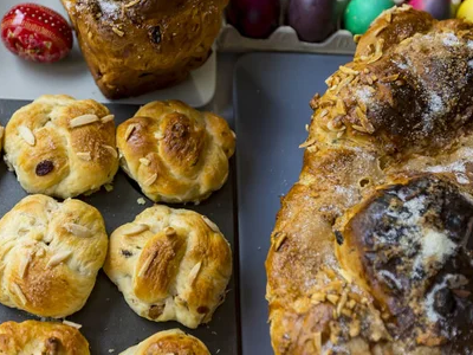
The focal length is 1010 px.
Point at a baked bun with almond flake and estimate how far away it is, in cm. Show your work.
Location: (170, 265)
Opposite edges: (111, 234), (225, 294)
Apparent size = √((225 − 111)² + (294 − 234)²) = 129 px
Real size ≈ 8.8 cm
Distance = focal length × real size / apparent size = 1010 × 8.8 / 129 = 68.9 cm
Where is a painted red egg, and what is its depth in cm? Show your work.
Location: (36, 33)
Opposite edges: (1, 21), (72, 45)
Apparent size = √((72 − 1)² + (45 − 21)²) = 75 px
Real size ≈ 5.8 cm
Distance = focal length × real size / apparent size = 1010 × 5.8 / 75 = 78.1 cm
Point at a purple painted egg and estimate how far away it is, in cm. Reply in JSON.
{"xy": [254, 7], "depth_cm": 80.1}
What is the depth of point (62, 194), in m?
0.74
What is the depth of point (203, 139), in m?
0.75
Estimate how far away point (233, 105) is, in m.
0.80
